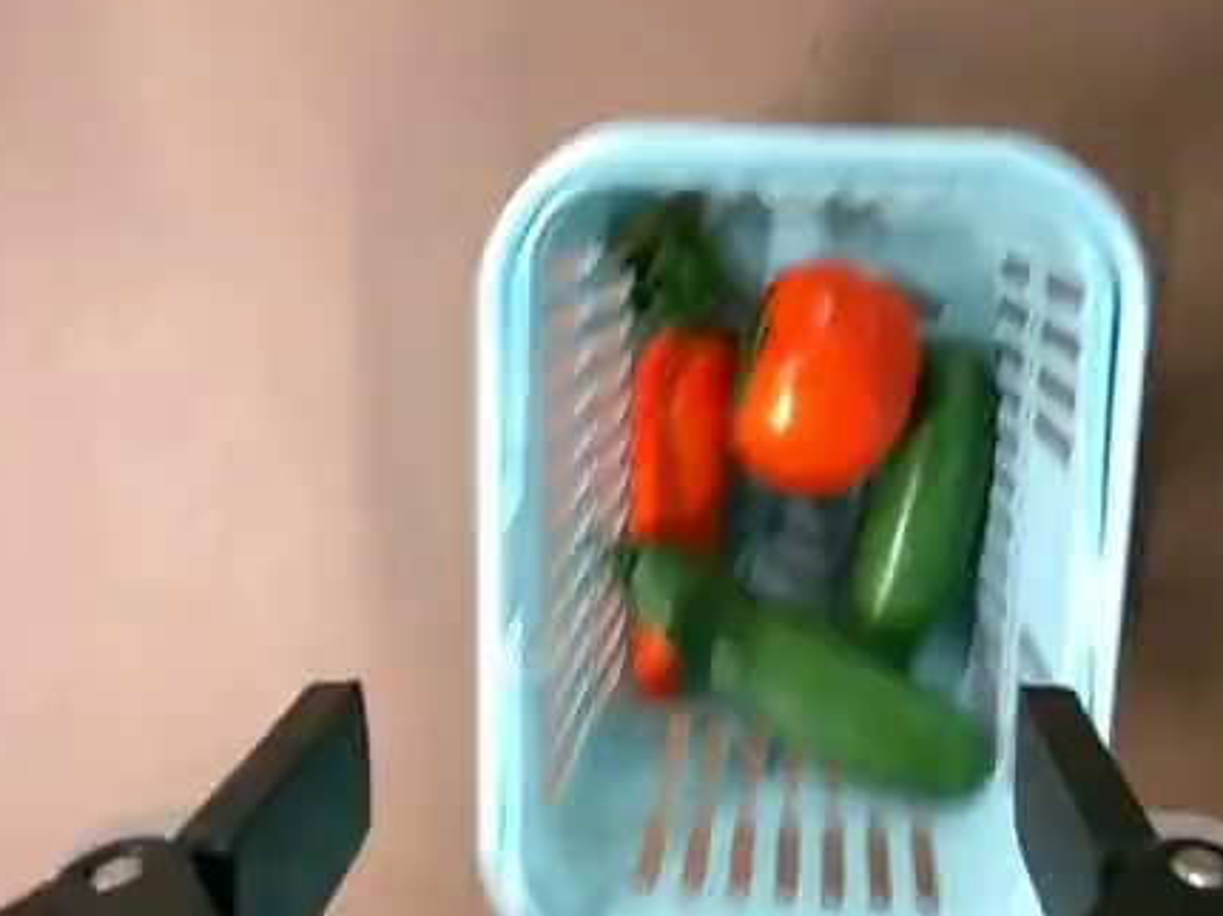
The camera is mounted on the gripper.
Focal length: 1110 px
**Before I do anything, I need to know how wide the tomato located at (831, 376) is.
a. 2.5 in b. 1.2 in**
a.

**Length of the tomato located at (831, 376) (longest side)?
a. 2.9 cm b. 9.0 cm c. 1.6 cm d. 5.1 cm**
b.

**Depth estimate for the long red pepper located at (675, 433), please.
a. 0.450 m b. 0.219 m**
a.

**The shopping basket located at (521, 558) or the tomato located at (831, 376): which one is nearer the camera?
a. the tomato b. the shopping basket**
b.

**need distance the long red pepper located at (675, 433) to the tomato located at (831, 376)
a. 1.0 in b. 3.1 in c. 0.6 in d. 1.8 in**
b.

